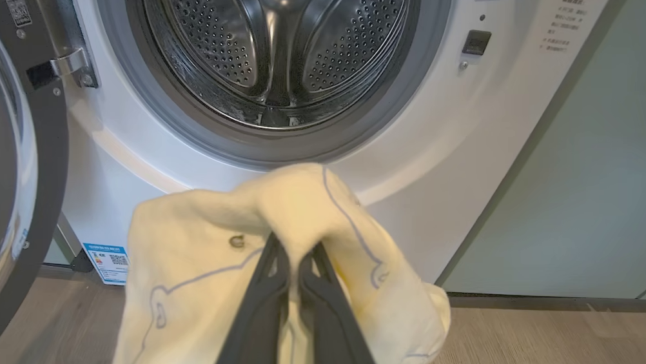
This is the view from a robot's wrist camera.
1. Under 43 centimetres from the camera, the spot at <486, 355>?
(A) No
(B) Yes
A
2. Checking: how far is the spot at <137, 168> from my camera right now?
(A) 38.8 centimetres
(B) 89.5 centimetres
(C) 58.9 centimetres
A
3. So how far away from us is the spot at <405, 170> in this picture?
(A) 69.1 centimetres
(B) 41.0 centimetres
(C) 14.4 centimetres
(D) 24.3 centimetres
B
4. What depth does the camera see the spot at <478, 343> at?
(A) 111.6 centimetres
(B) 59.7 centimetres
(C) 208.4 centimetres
B
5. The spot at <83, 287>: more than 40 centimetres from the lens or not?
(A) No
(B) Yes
B
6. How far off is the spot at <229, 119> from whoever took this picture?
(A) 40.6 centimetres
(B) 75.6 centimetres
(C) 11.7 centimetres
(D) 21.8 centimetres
A
